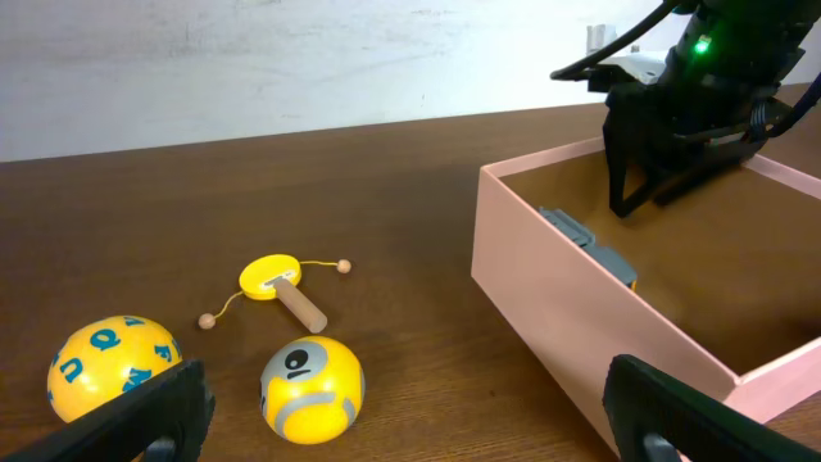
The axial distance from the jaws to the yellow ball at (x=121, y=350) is 10.1 centimetres.
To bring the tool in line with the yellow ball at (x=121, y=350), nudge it left.
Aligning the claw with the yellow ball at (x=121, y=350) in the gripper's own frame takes 15.7 centimetres left and 8.4 centimetres down.
